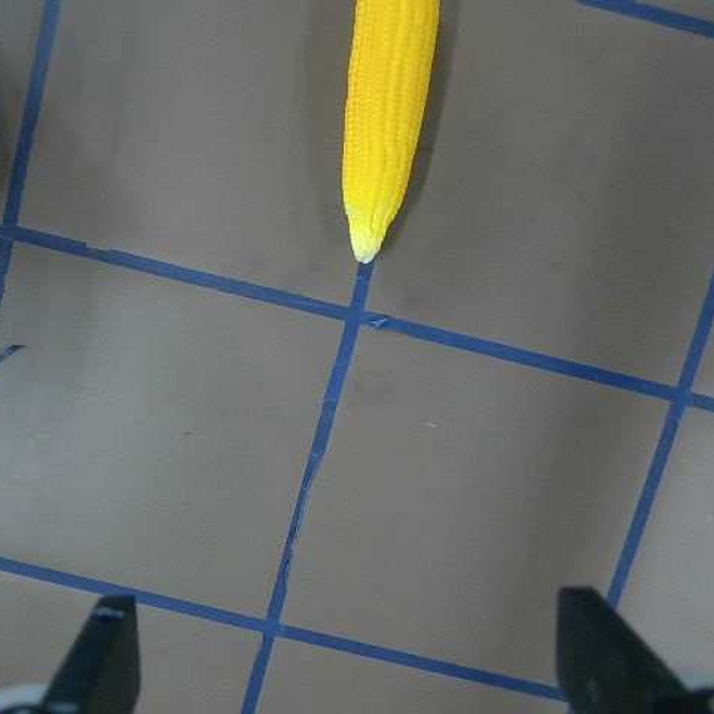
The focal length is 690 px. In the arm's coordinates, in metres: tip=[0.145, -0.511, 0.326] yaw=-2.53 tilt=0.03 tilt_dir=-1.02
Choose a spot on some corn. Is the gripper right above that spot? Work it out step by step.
Corn: pixel (391, 106)
Where the gripper would land: (312, 407)
Gap right in the picture ≈ 0.050 m
Gap up in the picture ≈ 0.190 m
Picture right, in the arm's axes = (cos(yaw), sin(yaw)) = (cos(-2.53), sin(-2.53)) = (-0.819, -0.574)
Picture up, in the arm's axes = (-sin(yaw), cos(yaw)) = (0.574, -0.819)
Move = gap right * picture right + gap up * picture up = 0.050 * (-0.819, -0.574) + 0.190 * (0.574, -0.819) = (0.068, -0.184) m
Goal = tip + move = (0.145, -0.511) + (0.068, -0.184) = (0.213, -0.695) m
Length of the move = sqrt(0.068^2 + (-0.184)^2) = 0.196 m
Lined up (within 0.02 m)? 0.196 >= 0.02, so no
